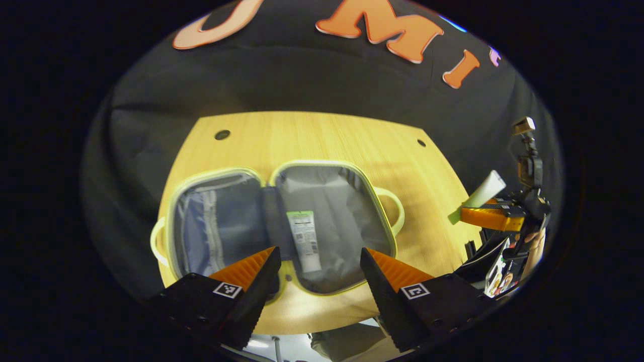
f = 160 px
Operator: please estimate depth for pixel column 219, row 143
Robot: 43.7 centimeters
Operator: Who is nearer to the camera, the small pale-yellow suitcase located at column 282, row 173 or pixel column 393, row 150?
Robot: The small pale-yellow suitcase located at column 282, row 173
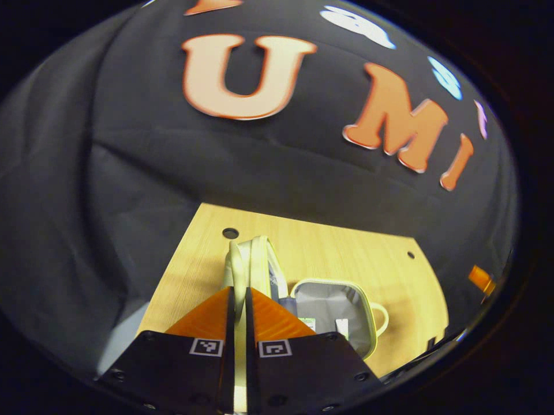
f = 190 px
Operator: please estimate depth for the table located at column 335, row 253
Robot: 62.6 centimeters
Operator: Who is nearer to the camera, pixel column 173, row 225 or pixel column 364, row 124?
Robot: Pixel column 364, row 124
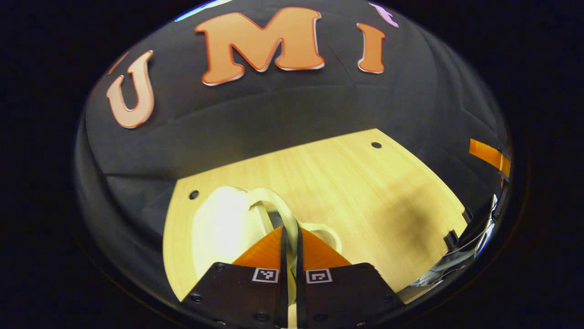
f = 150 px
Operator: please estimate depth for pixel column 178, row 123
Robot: 39.1 centimeters
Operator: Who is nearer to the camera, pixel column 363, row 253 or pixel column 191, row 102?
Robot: Pixel column 363, row 253
